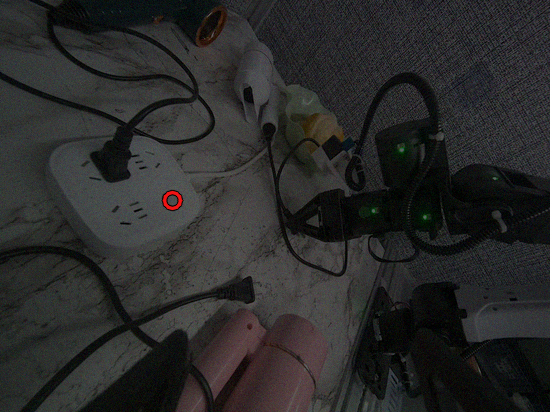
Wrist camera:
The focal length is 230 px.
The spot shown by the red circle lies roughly 18.5 cm from the fingertips.
